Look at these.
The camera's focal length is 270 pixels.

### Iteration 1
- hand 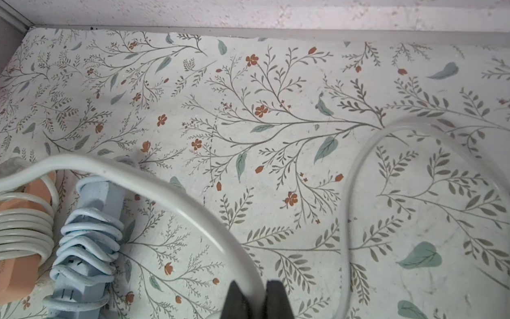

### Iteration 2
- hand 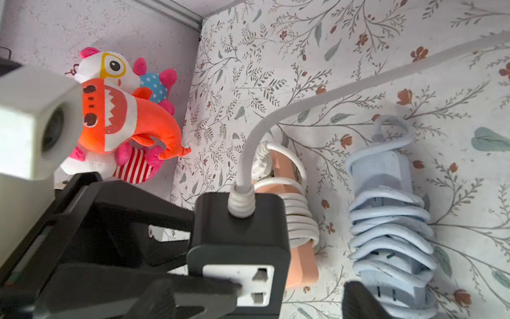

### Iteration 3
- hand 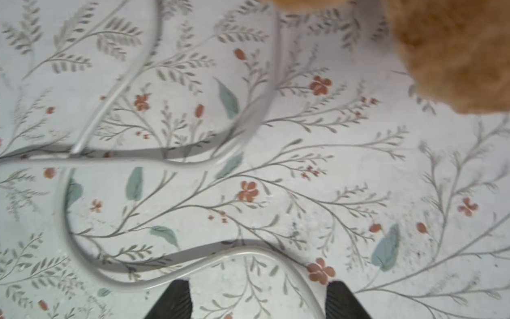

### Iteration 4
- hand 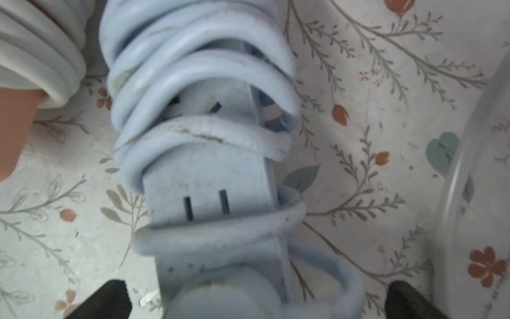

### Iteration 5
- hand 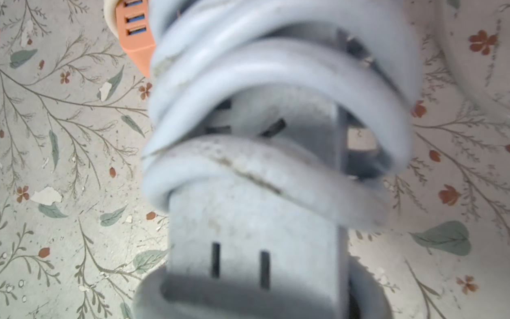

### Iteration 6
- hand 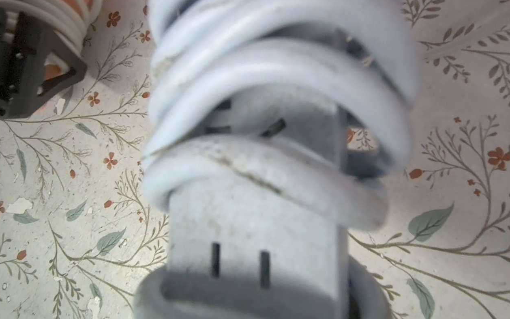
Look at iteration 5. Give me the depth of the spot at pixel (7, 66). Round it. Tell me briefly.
0.27 m.
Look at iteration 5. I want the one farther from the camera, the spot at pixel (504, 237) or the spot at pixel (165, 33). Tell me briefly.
The spot at pixel (504, 237), I'd say.
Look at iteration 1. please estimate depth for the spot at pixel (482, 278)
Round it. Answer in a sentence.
It's about 0.21 m away.
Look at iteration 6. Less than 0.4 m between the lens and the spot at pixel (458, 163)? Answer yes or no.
Yes.
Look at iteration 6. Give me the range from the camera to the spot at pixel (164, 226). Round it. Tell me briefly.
Approximately 0.23 m.
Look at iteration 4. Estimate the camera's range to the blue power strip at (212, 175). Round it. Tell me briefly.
Roughly 0.08 m.
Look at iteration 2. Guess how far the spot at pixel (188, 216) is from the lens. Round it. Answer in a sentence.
It's 0.15 m away.
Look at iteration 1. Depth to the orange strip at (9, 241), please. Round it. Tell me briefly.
About 0.32 m.
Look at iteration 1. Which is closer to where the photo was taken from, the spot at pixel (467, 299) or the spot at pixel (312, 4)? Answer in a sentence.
It looks like the spot at pixel (467, 299) is nearer.
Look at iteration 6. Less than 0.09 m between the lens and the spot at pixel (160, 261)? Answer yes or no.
No.
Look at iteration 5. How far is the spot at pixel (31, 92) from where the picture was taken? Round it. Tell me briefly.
Close to 0.26 m.
